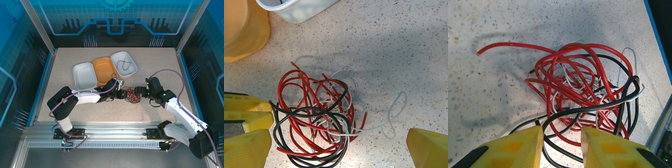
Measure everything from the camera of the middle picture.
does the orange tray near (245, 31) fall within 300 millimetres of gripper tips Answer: yep
